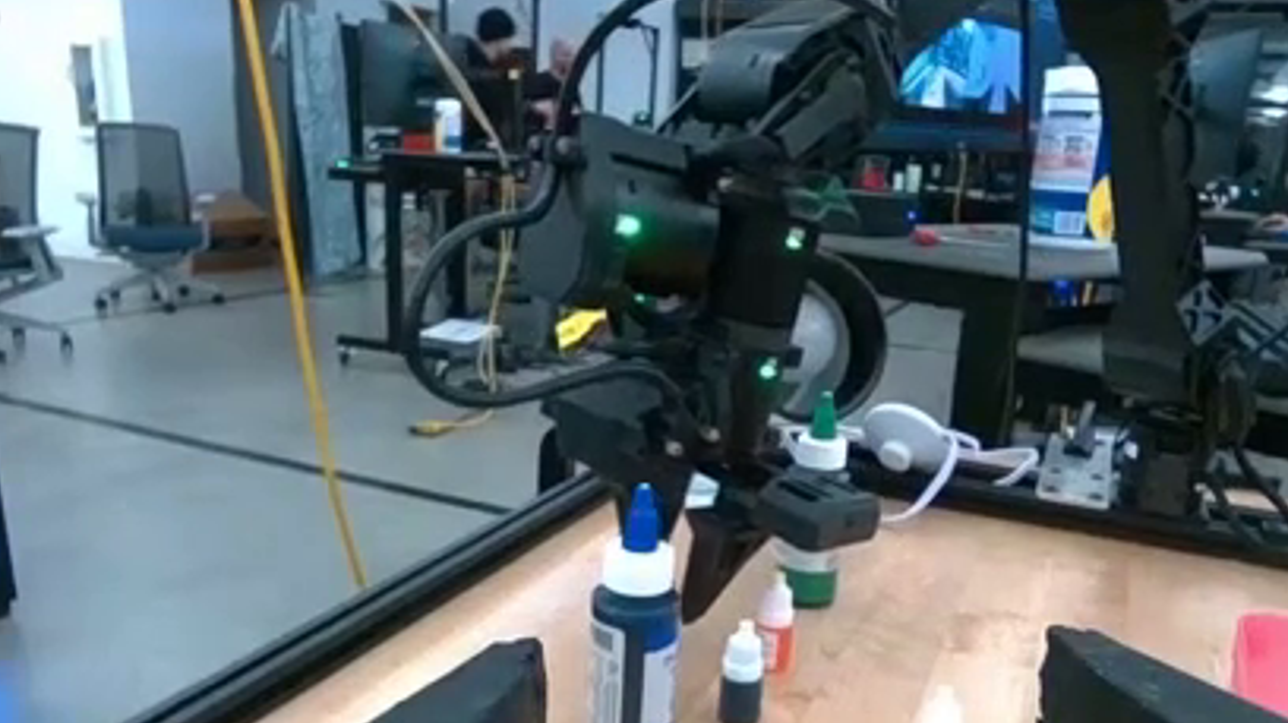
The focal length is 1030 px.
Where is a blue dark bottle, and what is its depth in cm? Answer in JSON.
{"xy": [632, 651], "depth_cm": 38.4}
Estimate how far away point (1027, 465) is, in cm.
76.4
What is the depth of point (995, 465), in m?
0.76
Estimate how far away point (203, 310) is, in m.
4.71
